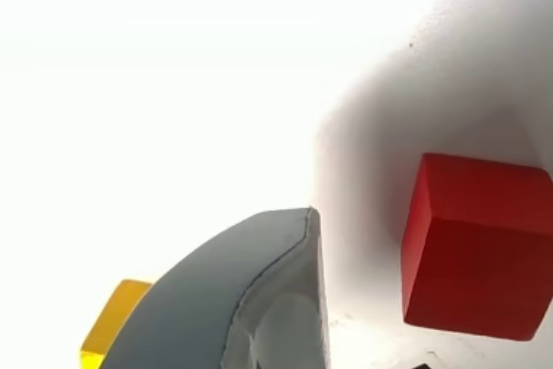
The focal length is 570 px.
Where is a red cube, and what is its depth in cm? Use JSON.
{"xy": [488, 237], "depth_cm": 15.2}
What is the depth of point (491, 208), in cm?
15.7
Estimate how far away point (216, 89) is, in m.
0.176
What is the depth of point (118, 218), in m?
0.211
